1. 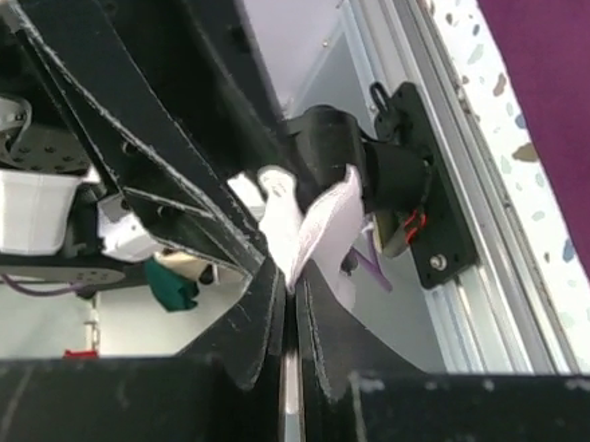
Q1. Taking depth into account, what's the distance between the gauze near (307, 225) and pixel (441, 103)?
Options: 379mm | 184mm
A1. 379mm

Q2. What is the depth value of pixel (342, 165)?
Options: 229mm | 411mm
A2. 411mm

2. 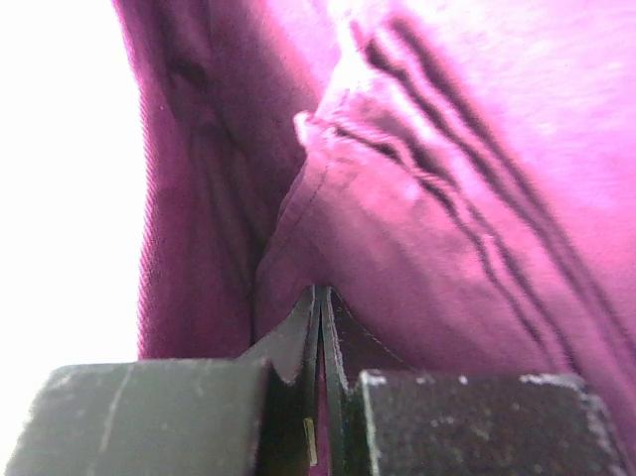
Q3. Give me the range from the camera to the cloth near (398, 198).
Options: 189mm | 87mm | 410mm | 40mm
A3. 87mm

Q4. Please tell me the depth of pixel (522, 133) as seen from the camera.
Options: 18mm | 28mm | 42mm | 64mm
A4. 64mm

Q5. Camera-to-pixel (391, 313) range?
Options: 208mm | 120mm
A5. 120mm

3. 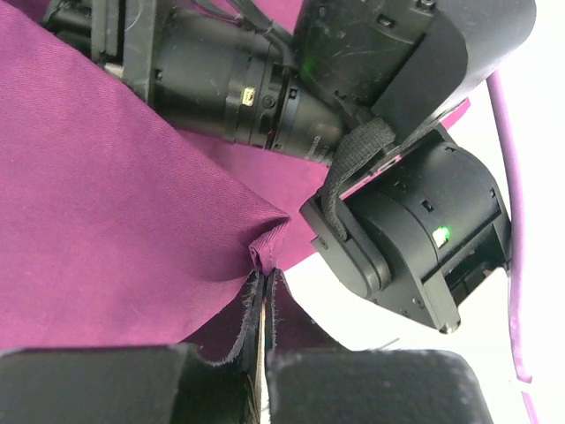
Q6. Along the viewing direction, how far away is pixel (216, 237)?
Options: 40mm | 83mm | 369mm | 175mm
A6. 175mm

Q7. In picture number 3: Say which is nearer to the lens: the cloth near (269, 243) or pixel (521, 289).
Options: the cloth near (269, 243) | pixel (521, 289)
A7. the cloth near (269, 243)

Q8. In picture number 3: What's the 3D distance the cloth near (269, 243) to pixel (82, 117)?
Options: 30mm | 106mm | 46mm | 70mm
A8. 106mm

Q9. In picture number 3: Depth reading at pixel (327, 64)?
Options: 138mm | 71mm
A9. 138mm

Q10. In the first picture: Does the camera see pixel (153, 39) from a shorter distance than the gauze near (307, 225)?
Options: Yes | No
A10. No

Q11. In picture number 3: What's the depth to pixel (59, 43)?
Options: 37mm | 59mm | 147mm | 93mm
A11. 147mm

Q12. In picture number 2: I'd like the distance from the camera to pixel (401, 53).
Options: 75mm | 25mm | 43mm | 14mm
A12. 75mm

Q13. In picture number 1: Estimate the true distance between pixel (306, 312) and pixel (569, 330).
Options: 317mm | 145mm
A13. 317mm

